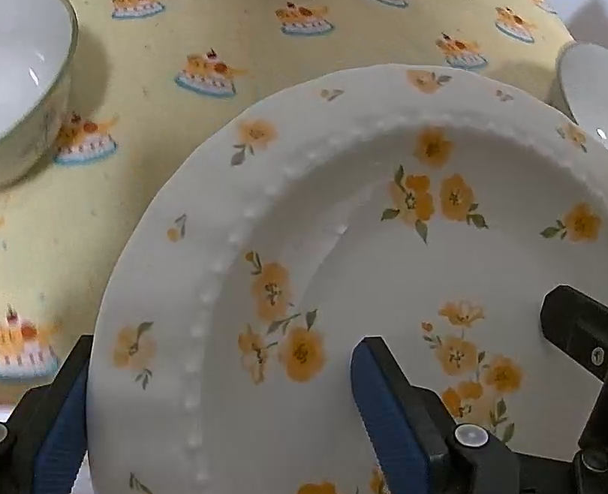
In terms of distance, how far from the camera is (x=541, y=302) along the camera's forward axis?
150 mm

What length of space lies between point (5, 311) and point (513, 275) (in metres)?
0.220

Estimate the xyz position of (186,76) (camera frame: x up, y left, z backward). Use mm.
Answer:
(100, 67, -252)

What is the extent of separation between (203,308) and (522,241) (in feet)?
0.380

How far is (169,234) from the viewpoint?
115mm

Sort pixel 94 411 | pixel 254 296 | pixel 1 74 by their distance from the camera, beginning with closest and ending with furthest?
pixel 94 411
pixel 254 296
pixel 1 74

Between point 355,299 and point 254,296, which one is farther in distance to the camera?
point 355,299

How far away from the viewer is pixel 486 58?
303 mm

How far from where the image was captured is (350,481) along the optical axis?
0.122 m

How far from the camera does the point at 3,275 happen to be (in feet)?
0.629

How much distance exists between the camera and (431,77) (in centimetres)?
14.3

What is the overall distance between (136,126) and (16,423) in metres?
0.195

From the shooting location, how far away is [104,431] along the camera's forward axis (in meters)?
0.091

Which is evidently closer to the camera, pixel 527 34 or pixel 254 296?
pixel 254 296

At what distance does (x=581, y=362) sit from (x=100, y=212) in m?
0.214

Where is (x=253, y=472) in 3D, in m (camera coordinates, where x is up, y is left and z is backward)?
(-0.057, 0.011, -0.106)

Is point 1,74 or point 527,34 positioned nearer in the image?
point 1,74

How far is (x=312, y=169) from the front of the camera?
12.4cm

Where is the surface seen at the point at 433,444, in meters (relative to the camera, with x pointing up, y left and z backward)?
(-0.038, -0.026, -0.081)

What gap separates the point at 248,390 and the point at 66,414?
0.156ft

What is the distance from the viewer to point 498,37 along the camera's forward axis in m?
0.318

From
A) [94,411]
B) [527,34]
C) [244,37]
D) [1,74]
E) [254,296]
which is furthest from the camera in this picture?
[527,34]
